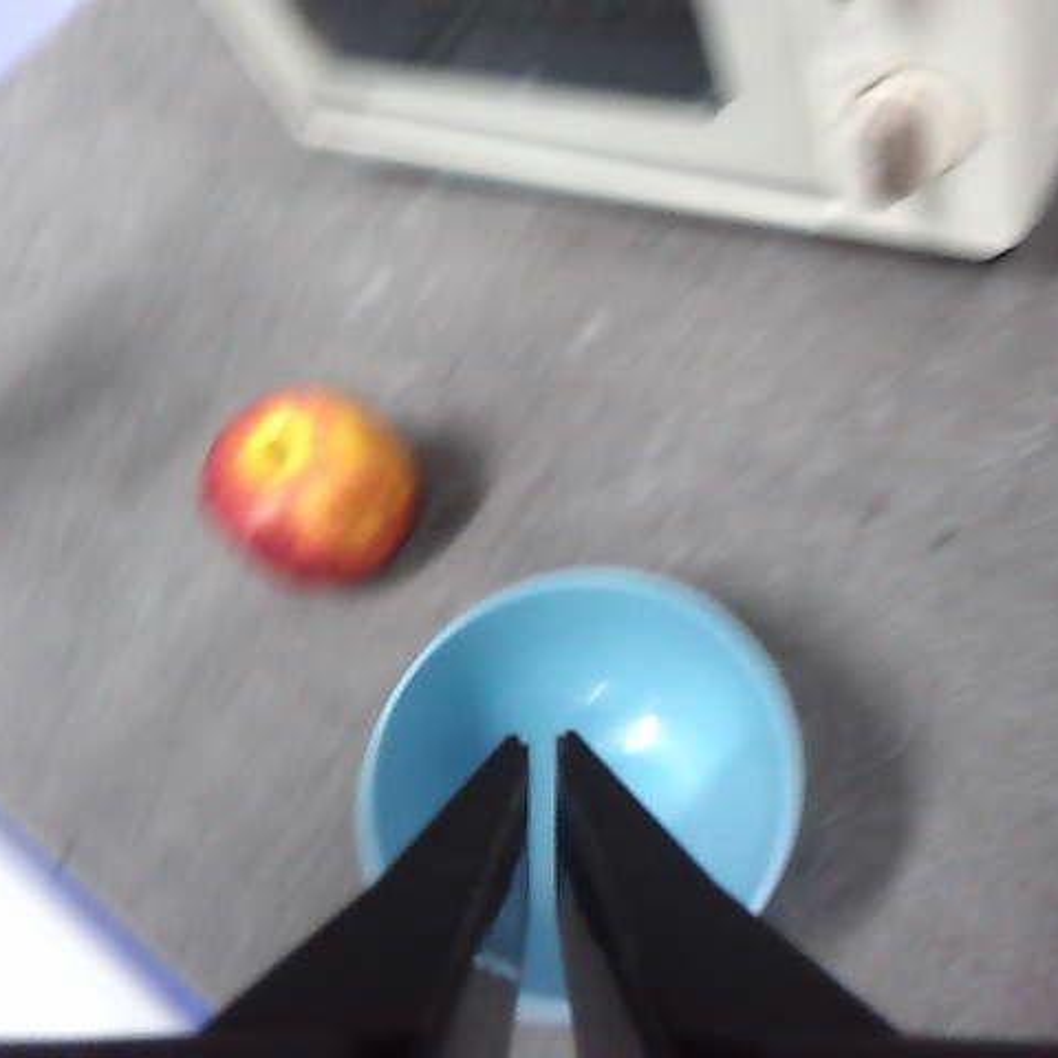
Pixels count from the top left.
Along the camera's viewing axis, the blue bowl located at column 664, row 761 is 30.9 cm out.
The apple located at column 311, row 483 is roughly 7.9 cm across.
